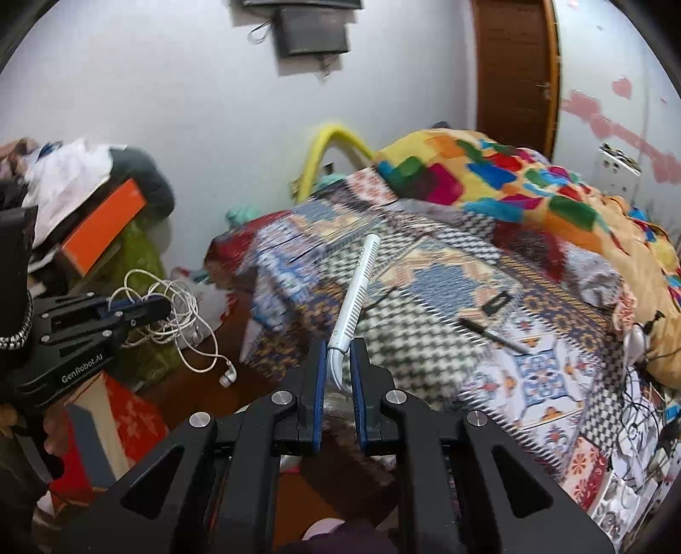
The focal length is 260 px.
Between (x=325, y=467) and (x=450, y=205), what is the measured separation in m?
0.833

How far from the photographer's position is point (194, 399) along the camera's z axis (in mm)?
809

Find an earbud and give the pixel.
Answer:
[230, 375]

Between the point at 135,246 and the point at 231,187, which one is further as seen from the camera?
the point at 231,187

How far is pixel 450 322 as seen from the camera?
0.383 metres

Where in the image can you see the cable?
(174, 307)

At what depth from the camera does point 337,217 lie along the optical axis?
62.5cm

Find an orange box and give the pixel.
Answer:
(101, 225)

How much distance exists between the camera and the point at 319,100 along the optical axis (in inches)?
45.77

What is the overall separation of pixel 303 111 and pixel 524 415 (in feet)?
4.761

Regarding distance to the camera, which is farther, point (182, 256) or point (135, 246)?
point (182, 256)

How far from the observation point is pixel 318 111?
1199 mm

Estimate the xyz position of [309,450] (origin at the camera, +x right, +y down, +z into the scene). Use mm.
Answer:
(-7, 49, 65)

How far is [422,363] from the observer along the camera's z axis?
34.6cm

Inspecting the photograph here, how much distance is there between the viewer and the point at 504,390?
0.285 meters

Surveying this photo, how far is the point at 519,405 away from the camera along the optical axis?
0.263m

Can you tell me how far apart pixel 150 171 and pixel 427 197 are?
0.909m

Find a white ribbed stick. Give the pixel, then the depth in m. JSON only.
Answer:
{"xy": [355, 290], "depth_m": 0.134}

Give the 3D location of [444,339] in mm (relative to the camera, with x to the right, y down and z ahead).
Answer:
(169, 86, 364)

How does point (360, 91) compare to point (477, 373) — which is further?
point (360, 91)

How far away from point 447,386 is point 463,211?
497mm
